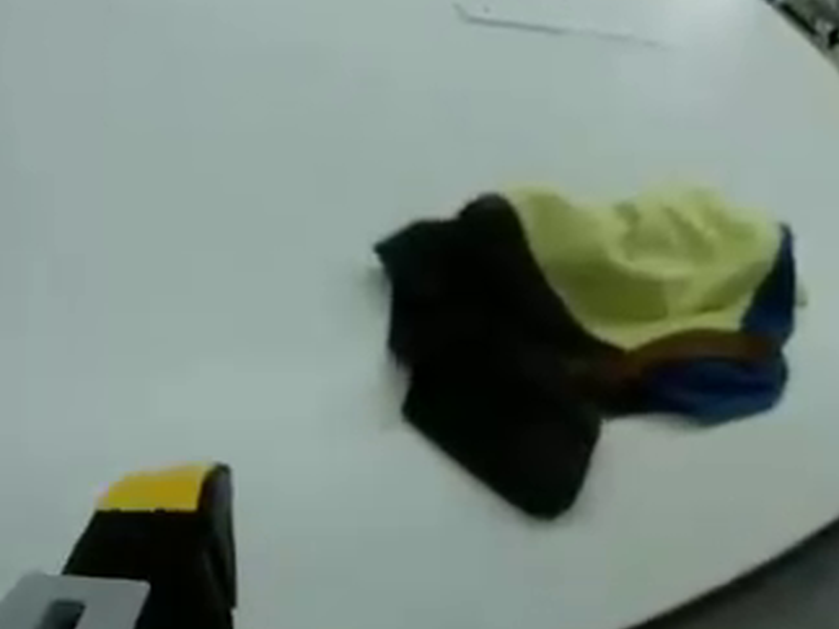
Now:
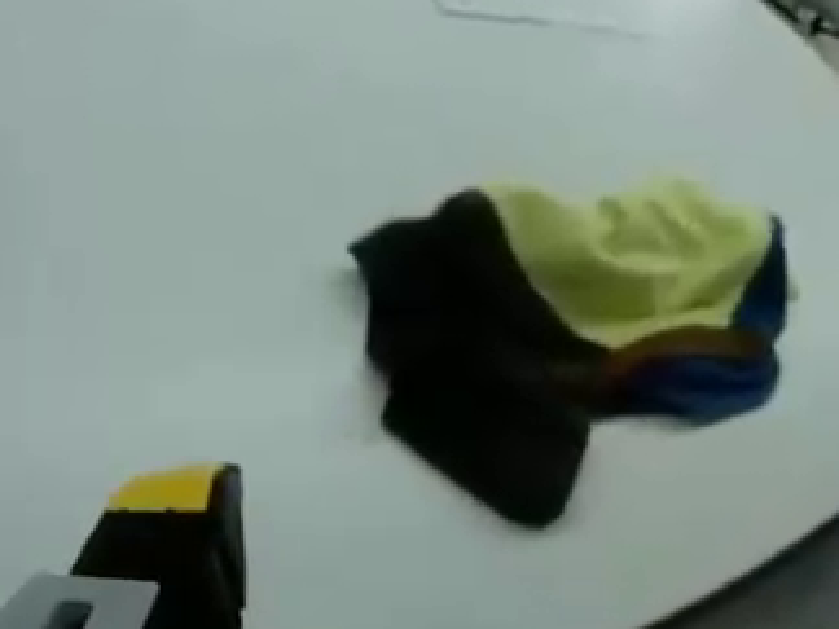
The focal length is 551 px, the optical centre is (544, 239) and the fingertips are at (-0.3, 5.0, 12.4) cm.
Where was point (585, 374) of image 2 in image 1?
[598, 372]
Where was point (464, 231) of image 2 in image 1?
[485, 233]
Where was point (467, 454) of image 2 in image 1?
[484, 445]
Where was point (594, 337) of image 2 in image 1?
[607, 337]
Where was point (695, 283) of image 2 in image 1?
[706, 287]
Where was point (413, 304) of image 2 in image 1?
[433, 301]
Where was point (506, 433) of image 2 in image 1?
[523, 427]
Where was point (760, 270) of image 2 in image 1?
[769, 276]
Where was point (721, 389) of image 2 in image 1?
[730, 390]
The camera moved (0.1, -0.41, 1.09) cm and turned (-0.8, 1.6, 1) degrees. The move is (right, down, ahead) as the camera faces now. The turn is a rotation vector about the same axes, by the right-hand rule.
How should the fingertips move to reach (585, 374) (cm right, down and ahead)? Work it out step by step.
Same point in image 1: (598, 372)
Lens distortion: too large to triangulate
Estimated depth ≈ 29.6 cm
Right of the camera = (x - centre x) · depth / focal length = (585 - 544) · 29.6 / 551 = 2.2 cm
Down from the camera = (y - centre y) · depth / focal length = (374 - 239) · 29.6 / 551 = 7.3 cm
Offset = (right, down, depth) - fingertips = (2.2, 7.3, 29.6) - (-0.3, 5.0, 12.4) = (2.5, 2.3, 17.2) cm
Between the fingers? no
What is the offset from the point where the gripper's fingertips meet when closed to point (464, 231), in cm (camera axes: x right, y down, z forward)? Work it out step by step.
Same point in image 1: (485, 233)
Lens distortion: small
Corrected for the turn = (485, 233) rotated by (0.8, -1.6, -1) degrees = (469, 226)
Shift in x = 469 - 464 = 5 px, too small to triangulate
Estimated depth ≈ 28.6 cm
Right of the camera = (x - centre x) · depth / focal length = (464 - 544) · 28.6 / 551 = -4.2 cm
Down from the camera = (y - centre y) · depth / focal length = (231 - 239) · 28.6 / 551 = -0.4 cm
Offset = (right, down, depth) - fingertips = (-4.2, -0.4, 28.6) - (-0.3, 5.0, 12.4) = (-3.9, -5.4, 16.2) cm
Between the fingers? no
